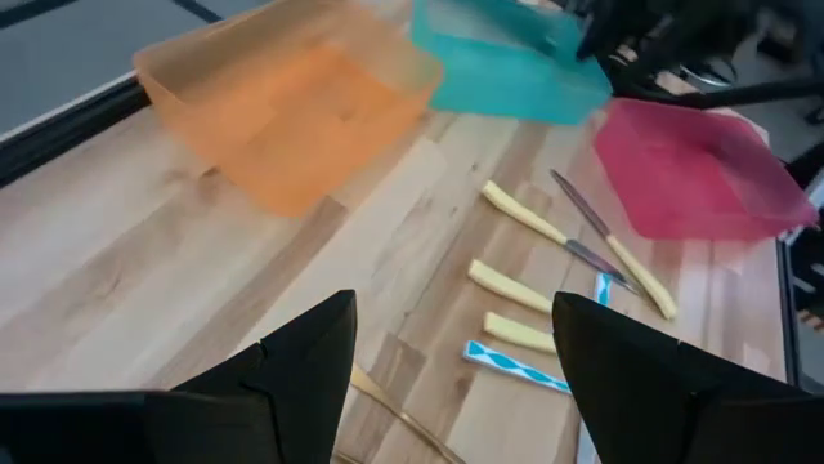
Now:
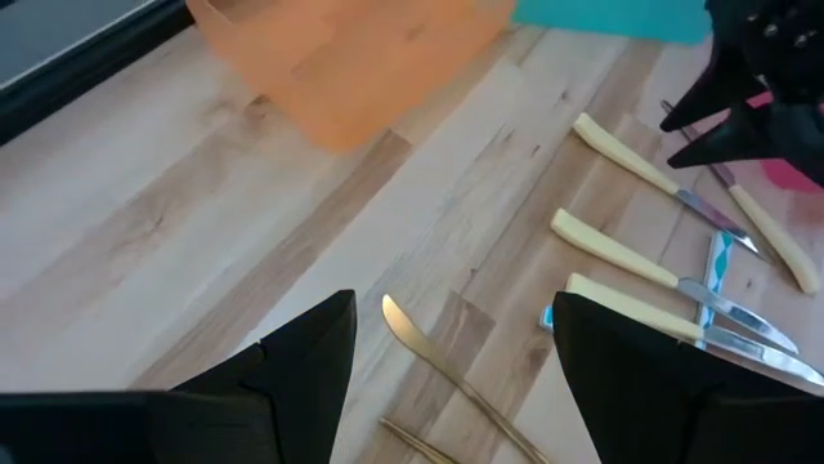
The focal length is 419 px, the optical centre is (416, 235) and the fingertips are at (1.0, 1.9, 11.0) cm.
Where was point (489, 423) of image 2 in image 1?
[426, 446]
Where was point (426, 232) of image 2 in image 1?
[365, 283]
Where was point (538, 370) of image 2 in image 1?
[464, 397]
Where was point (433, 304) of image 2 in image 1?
[372, 345]
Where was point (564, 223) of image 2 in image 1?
[479, 271]
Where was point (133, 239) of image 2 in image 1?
[88, 301]
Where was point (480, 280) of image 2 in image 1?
[412, 322]
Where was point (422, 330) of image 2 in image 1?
[364, 368]
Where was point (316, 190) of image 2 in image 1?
[264, 249]
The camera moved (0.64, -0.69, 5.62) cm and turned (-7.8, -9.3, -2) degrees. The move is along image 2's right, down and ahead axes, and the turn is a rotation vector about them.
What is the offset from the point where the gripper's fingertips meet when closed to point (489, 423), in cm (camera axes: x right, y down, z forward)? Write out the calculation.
In image 1: (426, 446)
Lens distortion: small
Corrected for the turn = (426, 446) rotated by (7.8, 9.3, 2) degrees = (486, 383)
Disparity in y = 383 − 423 = -40 px
Pixels from centre = 383 − 235 = 148 px
Depth = (focal length × move down − pixels from centre × move ahead) ÷ disparity = (419 × (-0.69) − 148 × 5.62) ÷ (-40) = (-289.11 − 831.76) ÷ (-40) = -1120.87 ÷ (-40) = 28.0 cm
Right of the camera = (x − centre x) × depth ÷ focal length = (489 − 416) × 28.0 ÷ 419 = 4.9 cm
Down from the camera = (y − centre y) × depth ÷ focal length = (423 − 235) × 28.0 ÷ 419 = 12.6 cm
From the fingertips = (right, down, depth) − fingertips = (4.9, 12.6, 28.0) − (1.0, 1.9, 11.0) = (3.9, 10.7, 17.0) cm
Between the fingers? no
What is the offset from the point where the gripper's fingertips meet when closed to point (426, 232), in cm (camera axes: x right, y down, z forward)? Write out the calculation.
In image 1: (365, 283)
Lens distortion: small
Corrected for the turn = (365, 283) rotated by (7.8, 9.3, 2) degrees = (433, 225)
Disparity in x = 433 − 426 = 7 px, too small to triangulate
Depth by eye ≈ 32.2 cm
Right of the camera = (x − centre x) × depth ÷ focal length = (426 − 416) × 32.2 ÷ 419 = 0.8 cm
Down from the camera = (y − centre y) × depth ÷ focal length = (232 − 235) × 32.2 ÷ 419 = -0.2 cm
From the fingertips = (right, down, depth) − fingertips = (0.8, -0.2, 32.2) − (1.0, 1.9, 11.0) = (-0.2, -2.1, 21.2) cm
Between the fingers? no
